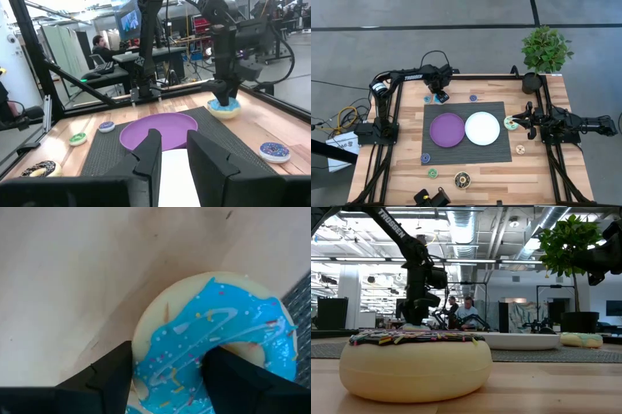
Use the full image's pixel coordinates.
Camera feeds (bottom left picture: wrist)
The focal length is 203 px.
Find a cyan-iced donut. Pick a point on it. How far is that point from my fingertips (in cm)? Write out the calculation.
Where the fingertips would meet: at (168, 350), depth ≈ 11.0 cm
Cyan-iced donut: at (222, 319), depth ≈ 8.2 cm
Ahead = object depth − fingertip depth = 8.2 − 11.0 = -2.8 cm
Right of the fingertips ≈ 2.0 cm
Down from the fingertips ≈ -1.7 cm
Total distance = √(ahead² + right² + down²) = √((-2.8)² + 2.0² + (-1.7)²) = 3.8 cm
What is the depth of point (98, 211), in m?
0.10
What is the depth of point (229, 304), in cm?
8.1
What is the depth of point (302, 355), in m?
0.13
